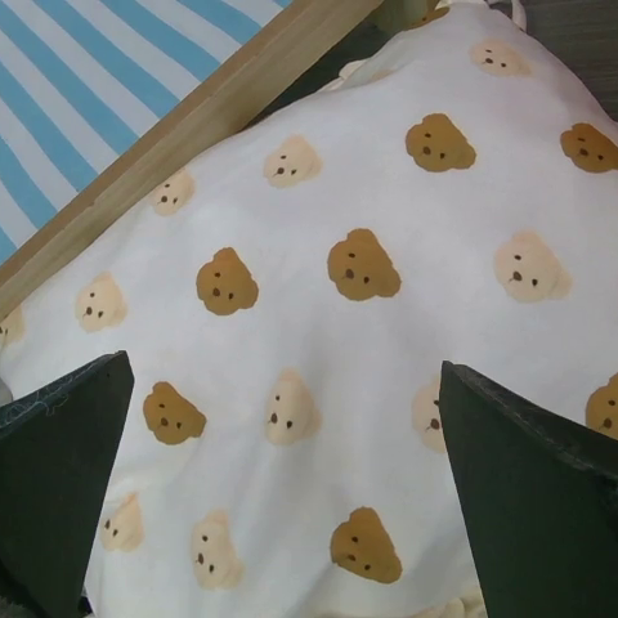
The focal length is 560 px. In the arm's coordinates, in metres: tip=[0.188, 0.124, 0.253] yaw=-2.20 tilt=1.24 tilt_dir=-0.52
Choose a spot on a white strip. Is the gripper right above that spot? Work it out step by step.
White strip: pixel (63, 110)
Where the gripper would land: (368, 434)
Gap right in the picture ≈ -0.227 m
Gap up in the picture ≈ 0.250 m
Picture right, in the arm's axes = (cos(yaw), sin(yaw)) = (cos(-2.20), sin(-2.20)) = (-0.589, -0.808)
Picture up, in the arm's axes = (-sin(yaw), cos(yaw)) = (0.808, -0.589)
Move = gap right × picture right + gap up × picture up = -0.227 × (-0.589, -0.808) + 0.250 × (0.808, -0.589) = (0.336, 0.036) m
Target = tip + move = (0.188, 0.124) + (0.336, 0.036) = (0.524, 0.160) m
Length of the move = √(0.336² + 0.036²) = 0.338 m
Lined up (within 0.02 m)? 0.338 ≥ 0.02, so no
